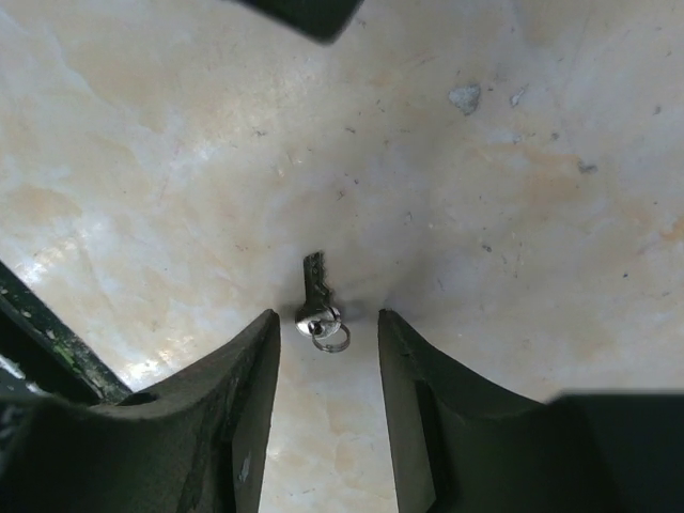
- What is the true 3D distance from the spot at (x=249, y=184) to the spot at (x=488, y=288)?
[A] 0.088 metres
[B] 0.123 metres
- A
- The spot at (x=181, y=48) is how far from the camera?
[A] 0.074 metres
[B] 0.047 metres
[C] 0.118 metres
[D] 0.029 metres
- C
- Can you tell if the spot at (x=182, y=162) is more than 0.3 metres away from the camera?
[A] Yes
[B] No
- B
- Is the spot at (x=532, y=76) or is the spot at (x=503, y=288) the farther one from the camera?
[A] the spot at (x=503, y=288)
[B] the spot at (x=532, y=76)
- A
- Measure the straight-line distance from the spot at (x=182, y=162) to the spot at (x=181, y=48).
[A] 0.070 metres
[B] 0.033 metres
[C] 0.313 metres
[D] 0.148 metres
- B
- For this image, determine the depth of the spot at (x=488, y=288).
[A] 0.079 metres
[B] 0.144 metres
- B
